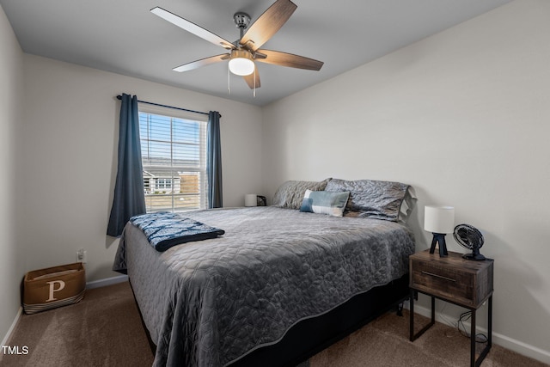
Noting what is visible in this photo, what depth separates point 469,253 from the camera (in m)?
1.82

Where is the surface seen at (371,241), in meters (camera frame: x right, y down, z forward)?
(0.71, 0.43, 1.83)

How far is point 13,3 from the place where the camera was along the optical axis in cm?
180

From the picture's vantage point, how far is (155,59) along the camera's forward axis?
2652mm

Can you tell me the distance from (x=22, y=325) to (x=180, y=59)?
9.15 ft

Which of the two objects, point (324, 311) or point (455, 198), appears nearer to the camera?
point (324, 311)

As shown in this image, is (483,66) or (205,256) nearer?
(205,256)

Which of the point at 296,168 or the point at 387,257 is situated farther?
the point at 296,168

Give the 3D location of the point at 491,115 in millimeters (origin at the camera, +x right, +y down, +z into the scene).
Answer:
(1653, -517, 1888)

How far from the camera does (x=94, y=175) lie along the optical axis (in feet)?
9.48

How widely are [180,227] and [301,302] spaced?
965 millimetres

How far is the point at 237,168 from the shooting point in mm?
4090

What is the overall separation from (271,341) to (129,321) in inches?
62.4

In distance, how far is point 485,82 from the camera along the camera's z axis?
6.31 feet

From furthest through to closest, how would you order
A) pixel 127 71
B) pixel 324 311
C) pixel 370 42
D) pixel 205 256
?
pixel 127 71, pixel 370 42, pixel 324 311, pixel 205 256

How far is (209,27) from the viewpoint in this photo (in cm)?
210

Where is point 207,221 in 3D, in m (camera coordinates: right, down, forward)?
(-0.64, 0.36, 2.35)

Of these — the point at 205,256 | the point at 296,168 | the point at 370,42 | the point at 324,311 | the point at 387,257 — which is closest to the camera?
the point at 205,256

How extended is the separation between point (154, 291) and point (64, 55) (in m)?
2.72

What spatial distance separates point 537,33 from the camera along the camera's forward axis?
5.56 feet

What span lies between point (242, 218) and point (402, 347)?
5.30ft

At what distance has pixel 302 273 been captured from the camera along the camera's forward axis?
1394mm

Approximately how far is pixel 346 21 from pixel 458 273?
204 centimetres
